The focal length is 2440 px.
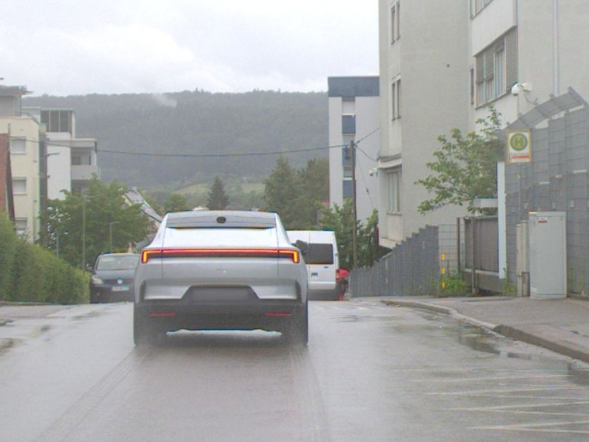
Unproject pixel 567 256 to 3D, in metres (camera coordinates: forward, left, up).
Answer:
(41.98, -4.70, -0.60)

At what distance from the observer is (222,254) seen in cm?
2634

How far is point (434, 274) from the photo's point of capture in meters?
79.2

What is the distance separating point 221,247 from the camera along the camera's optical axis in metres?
26.6

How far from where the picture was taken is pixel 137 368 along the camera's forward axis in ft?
76.7

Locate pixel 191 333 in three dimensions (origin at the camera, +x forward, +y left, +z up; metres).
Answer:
(26.84, 1.13, -1.23)

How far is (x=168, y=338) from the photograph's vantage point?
26.6 meters

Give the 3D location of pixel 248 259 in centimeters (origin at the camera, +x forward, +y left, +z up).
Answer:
(2629, 49, -41)

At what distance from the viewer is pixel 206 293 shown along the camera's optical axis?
86.4 feet

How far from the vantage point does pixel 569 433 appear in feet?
53.3

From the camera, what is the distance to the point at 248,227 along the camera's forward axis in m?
27.1

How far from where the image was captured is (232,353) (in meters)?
26.3
